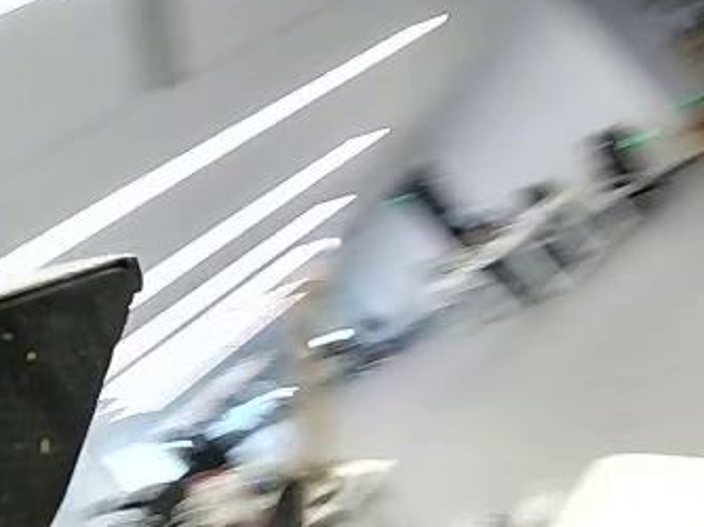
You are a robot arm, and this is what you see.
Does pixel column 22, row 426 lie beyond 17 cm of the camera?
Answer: no
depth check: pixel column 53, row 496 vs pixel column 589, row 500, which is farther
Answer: I'd go with pixel column 589, row 500.
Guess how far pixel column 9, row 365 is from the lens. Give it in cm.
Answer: 7.4 cm or so.
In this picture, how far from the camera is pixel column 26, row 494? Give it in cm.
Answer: Looks like 7.6 cm.
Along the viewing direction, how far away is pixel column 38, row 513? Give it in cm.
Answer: Maybe 7.8 cm.
